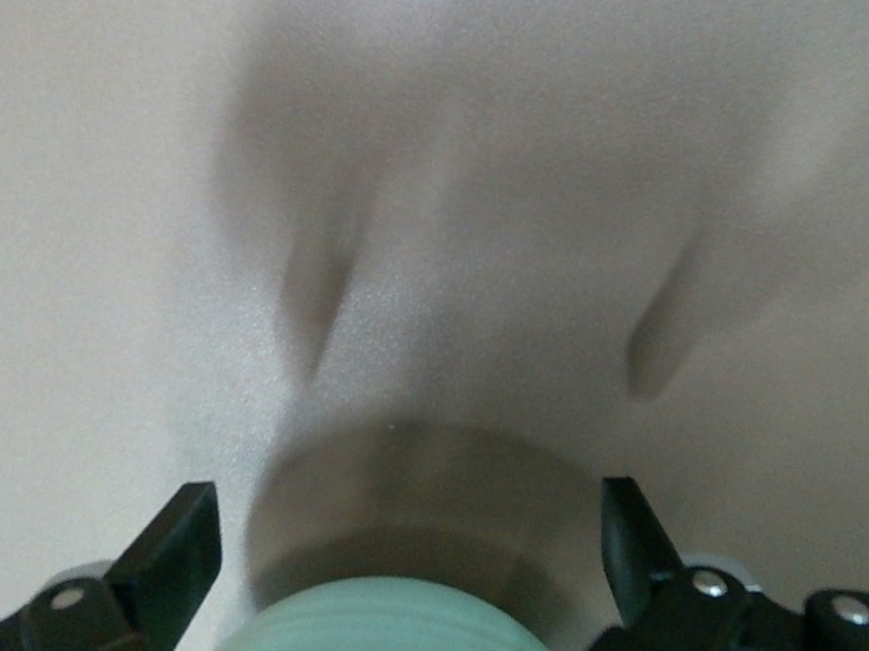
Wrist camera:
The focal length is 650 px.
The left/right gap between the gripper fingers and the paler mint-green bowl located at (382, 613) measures 0.008m to the left.
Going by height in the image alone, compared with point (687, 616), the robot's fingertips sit higher.
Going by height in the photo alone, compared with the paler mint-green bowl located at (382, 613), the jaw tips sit higher.
